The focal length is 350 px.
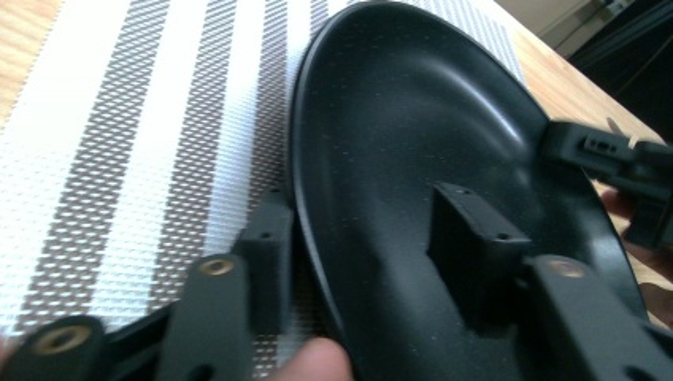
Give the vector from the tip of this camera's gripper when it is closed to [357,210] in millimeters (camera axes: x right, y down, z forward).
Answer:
(-2, -1, 2)

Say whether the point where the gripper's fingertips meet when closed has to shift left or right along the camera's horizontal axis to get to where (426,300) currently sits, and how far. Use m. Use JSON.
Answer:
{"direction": "right", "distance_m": 0.020}

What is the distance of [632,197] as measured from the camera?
216 mm

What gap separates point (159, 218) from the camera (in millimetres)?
92

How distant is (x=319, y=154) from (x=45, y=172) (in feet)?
0.237

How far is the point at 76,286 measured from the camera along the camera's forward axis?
0.077 meters

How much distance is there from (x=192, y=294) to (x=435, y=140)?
0.146m

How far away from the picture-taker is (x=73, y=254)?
0.079 m

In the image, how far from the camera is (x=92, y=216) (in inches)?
3.29

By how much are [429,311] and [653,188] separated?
163 mm

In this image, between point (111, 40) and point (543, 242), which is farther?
point (543, 242)

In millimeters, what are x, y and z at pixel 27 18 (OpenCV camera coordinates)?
(-85, -47, 94)

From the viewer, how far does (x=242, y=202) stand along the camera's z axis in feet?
0.351

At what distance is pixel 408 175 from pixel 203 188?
87 mm

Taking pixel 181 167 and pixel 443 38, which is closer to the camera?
pixel 181 167

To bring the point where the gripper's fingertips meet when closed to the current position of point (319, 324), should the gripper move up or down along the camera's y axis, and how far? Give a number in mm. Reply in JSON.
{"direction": "down", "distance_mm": 27}

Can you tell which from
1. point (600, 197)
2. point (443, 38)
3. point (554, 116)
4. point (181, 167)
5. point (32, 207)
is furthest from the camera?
point (554, 116)

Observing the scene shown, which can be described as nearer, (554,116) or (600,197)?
(600,197)

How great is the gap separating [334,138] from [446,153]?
0.079m

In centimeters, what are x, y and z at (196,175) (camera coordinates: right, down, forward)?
(-4.2, -0.5, 10.2)

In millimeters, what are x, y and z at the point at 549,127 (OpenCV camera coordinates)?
(126, -37, 202)

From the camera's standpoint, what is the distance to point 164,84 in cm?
10.8

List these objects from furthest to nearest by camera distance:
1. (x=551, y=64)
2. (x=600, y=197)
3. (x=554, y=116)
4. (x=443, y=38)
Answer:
(x=551, y=64) → (x=554, y=116) → (x=600, y=197) → (x=443, y=38)

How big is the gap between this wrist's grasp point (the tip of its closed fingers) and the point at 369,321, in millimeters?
34

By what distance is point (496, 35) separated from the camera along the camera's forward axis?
0.309 meters

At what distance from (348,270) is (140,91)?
0.268 ft

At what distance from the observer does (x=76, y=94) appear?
0.092 meters
